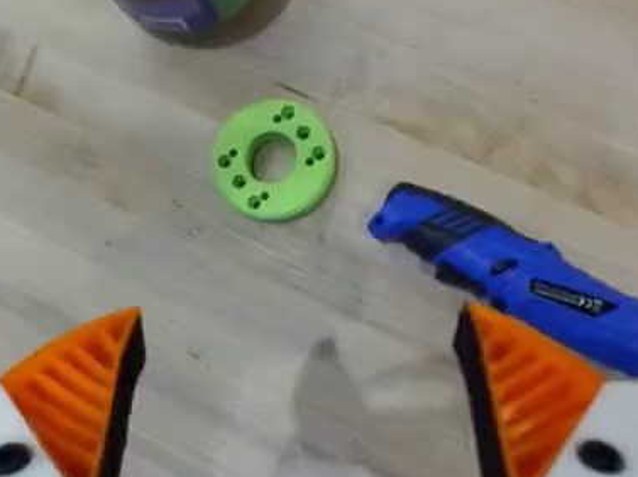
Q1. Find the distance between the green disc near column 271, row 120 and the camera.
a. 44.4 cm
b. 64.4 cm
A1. a.

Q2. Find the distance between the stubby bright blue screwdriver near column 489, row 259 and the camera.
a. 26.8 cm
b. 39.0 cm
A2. b.

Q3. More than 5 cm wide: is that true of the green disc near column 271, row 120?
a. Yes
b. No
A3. a.

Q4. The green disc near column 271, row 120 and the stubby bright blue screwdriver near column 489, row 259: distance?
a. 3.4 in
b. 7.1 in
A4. b.

